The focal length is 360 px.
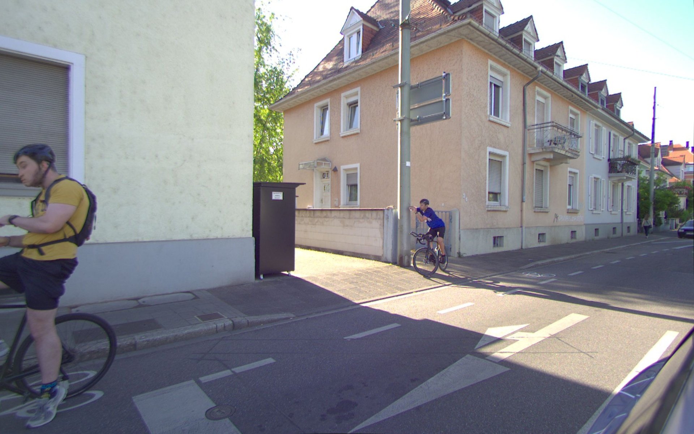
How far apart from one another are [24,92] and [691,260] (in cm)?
1822

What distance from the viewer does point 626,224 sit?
25.6 m

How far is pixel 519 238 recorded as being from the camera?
1477 centimetres

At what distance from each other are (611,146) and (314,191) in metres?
19.7

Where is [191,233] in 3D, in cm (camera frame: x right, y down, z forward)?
(-272, 35, 647)

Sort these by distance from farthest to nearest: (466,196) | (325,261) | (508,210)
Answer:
(508,210)
(466,196)
(325,261)

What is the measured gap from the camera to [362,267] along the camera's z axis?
8.87 metres

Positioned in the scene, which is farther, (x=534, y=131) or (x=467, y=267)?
(x=534, y=131)

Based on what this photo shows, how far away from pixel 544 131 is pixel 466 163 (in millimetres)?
7296

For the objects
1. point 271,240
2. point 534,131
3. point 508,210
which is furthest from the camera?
point 534,131

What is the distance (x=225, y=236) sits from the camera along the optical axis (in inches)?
269

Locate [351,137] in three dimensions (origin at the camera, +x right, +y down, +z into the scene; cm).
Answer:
(43, -329, 1639)

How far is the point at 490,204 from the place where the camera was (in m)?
13.2

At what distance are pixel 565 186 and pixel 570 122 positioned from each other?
10.6ft

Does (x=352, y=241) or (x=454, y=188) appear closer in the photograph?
(x=352, y=241)

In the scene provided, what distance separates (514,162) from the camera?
47.8ft

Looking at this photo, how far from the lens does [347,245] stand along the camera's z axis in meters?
11.4

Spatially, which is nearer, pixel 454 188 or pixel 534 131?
pixel 454 188

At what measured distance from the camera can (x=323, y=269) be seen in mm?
8540

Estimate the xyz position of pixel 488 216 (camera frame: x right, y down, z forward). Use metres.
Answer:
(5.38, 0.13, 13.25)

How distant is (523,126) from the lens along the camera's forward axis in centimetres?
1498

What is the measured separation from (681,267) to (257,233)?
487 inches

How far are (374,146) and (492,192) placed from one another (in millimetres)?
5075
